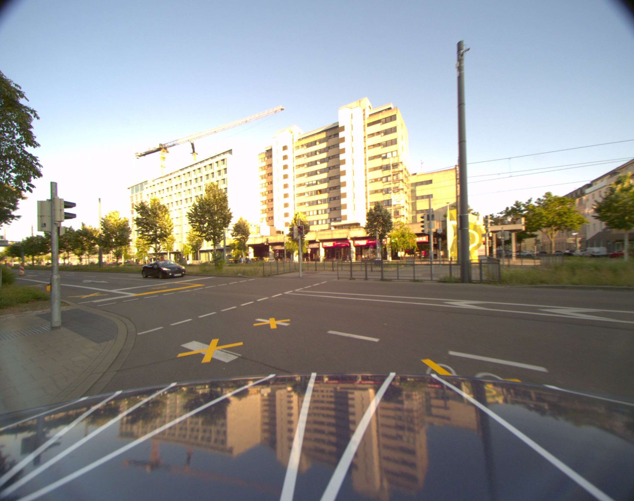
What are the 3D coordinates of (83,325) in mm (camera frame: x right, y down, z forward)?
(-6186, 1978, 6023)

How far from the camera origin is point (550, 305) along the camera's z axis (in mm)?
6167

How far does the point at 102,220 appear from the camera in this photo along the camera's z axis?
28021 mm

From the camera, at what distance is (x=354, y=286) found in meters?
10.7

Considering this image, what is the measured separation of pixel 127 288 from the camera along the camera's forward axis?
1338cm

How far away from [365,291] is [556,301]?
5.56 metres

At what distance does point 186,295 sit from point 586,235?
270 feet

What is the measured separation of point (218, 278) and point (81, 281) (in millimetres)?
11915

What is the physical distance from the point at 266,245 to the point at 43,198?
202 ft

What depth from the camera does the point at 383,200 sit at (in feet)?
183

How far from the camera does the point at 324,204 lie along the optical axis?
209 ft

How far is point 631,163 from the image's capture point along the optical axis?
43290mm

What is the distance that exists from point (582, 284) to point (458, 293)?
3.84 m

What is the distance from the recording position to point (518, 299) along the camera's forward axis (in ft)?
23.2

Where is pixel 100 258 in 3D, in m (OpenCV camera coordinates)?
(-29.94, 1.14, 31.70)

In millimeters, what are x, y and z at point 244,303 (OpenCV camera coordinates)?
(-2542, 1841, 8018)

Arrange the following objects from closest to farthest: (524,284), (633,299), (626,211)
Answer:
(633,299) → (524,284) → (626,211)

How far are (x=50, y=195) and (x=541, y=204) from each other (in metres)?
49.7

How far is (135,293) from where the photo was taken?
11161 millimetres

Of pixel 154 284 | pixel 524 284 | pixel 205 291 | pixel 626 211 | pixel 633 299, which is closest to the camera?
pixel 633 299

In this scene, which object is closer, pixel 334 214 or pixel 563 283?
pixel 563 283

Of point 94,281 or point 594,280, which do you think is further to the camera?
point 94,281

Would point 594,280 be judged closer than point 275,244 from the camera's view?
Yes
